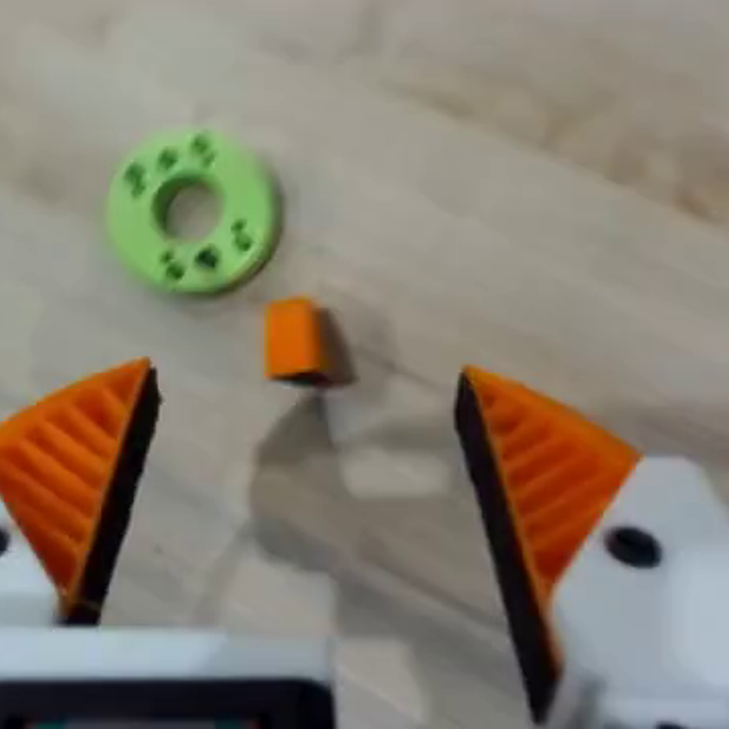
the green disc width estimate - 3 inches
